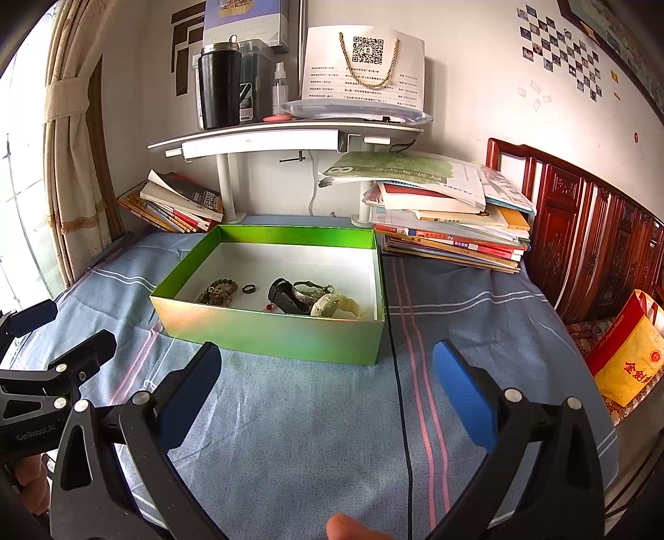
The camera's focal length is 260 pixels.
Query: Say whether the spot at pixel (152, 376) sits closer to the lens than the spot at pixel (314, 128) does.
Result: yes
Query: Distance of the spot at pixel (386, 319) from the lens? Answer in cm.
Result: ~33.4 cm
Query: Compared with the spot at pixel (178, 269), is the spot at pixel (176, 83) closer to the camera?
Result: no
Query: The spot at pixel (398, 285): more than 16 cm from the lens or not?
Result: yes
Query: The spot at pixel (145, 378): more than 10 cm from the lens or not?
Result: yes
